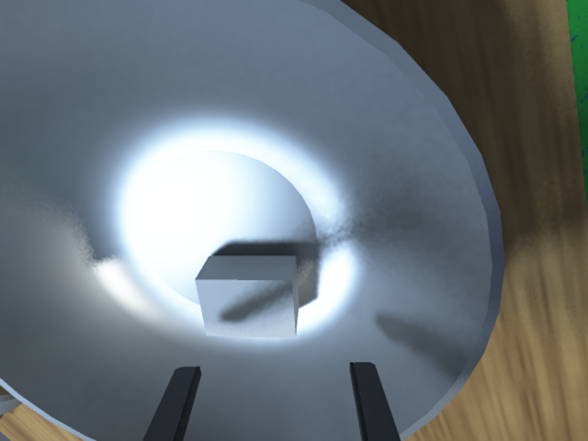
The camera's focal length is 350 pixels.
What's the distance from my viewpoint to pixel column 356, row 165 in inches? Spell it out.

Four inches

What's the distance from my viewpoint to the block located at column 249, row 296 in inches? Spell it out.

Five inches

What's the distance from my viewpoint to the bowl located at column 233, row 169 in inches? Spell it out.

Five inches

